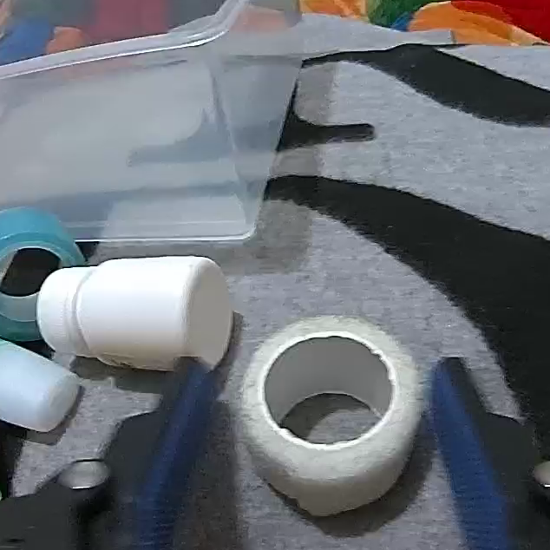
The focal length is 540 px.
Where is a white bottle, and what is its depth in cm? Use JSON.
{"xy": [134, 311], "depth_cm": 12.2}
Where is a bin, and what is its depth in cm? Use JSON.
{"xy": [49, 132], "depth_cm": 14.9}
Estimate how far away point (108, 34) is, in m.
0.279
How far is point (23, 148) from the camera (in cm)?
15.4
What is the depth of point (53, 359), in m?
0.147
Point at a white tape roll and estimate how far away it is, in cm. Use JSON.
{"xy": [331, 411], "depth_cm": 12.5}
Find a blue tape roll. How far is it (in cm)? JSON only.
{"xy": [20, 266], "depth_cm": 18.1}
